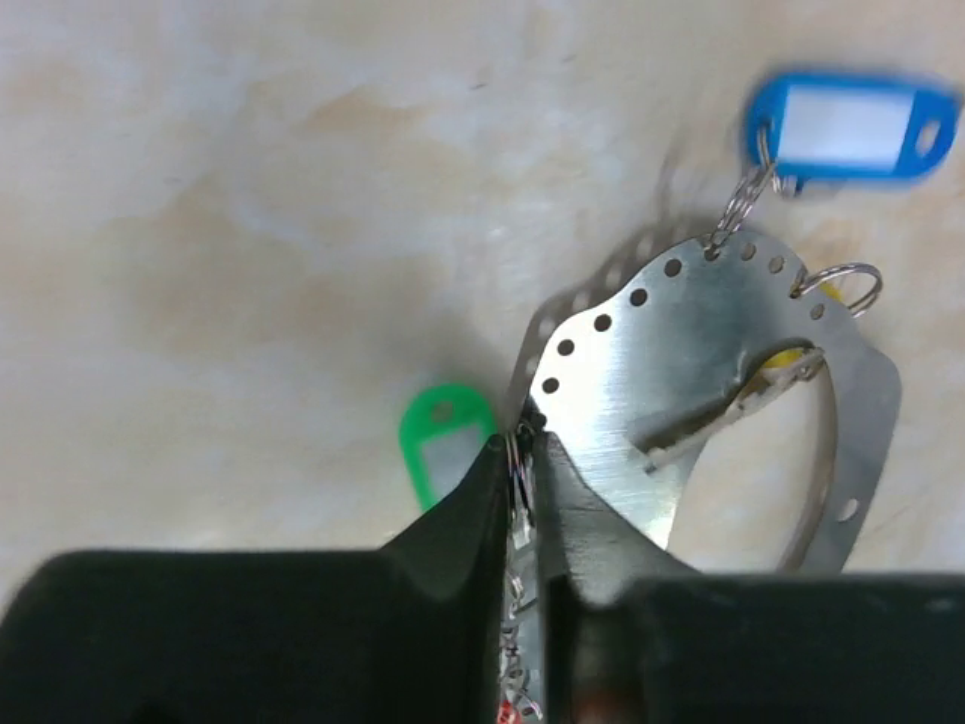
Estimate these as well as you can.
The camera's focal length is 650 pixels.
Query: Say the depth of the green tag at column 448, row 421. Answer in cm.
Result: It's about 15 cm away.
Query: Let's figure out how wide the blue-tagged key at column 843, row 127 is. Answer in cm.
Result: I'd estimate 2 cm.
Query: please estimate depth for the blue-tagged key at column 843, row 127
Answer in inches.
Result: The depth is 6 in.
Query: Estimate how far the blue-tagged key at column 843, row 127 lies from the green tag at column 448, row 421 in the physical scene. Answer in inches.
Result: Around 4 in.
